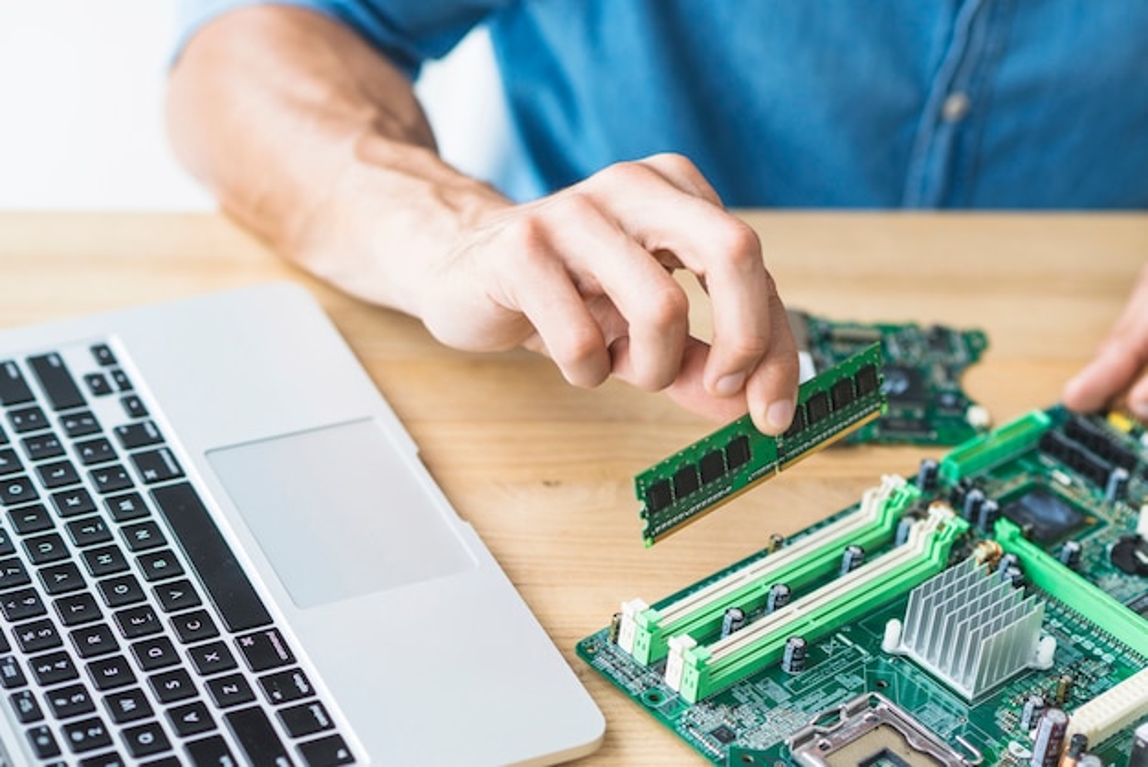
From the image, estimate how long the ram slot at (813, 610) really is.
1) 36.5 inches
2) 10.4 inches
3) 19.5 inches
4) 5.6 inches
4
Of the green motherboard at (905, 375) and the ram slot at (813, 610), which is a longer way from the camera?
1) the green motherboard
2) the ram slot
1
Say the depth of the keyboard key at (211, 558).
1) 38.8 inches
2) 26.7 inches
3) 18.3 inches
1
